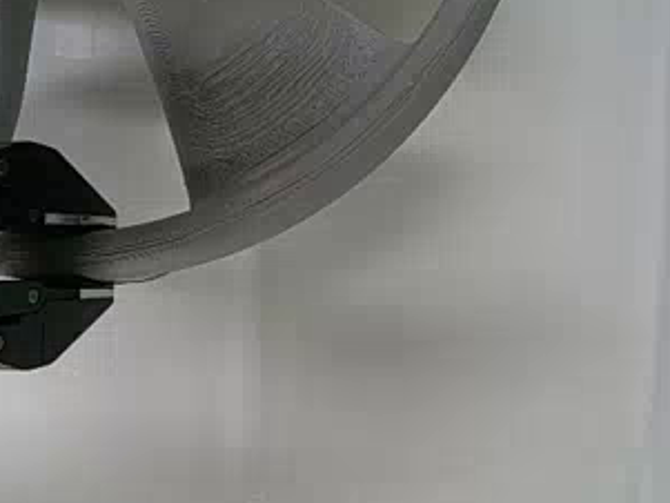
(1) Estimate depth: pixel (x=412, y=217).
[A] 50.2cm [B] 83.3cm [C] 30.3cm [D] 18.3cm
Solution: [C] 30.3cm
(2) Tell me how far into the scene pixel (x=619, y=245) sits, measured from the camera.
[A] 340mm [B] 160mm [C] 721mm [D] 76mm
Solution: [A] 340mm
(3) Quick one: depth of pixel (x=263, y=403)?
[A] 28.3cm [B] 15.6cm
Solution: [A] 28.3cm
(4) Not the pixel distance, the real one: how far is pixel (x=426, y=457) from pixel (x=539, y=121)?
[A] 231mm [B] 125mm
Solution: [A] 231mm
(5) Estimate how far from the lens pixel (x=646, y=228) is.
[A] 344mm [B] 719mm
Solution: [A] 344mm
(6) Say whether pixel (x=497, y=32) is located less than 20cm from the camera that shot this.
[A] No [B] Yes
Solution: [A] No
